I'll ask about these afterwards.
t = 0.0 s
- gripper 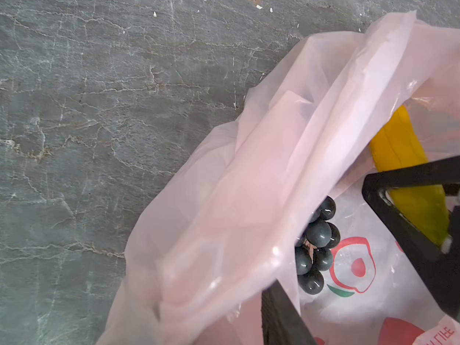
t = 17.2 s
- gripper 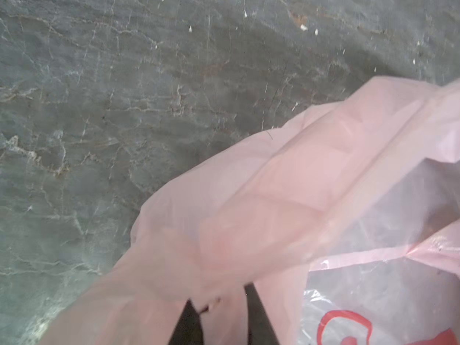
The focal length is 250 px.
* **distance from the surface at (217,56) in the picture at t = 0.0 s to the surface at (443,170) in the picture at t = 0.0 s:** 18 cm
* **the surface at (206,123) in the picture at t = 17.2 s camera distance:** 19 cm
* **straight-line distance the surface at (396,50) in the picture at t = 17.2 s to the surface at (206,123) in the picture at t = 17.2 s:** 23 cm
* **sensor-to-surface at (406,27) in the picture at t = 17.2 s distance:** 27 cm
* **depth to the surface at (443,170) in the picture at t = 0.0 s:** 13 cm
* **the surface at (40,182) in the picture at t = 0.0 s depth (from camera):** 15 cm
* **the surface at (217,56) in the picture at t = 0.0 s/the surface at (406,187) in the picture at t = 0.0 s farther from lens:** The surface at (217,56) in the picture at t = 0.0 s
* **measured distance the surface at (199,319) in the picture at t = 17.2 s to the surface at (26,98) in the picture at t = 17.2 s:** 17 cm
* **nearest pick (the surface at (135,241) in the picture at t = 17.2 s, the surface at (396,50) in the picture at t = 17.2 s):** The surface at (135,241) in the picture at t = 17.2 s
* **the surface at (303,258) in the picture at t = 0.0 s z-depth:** 19 cm
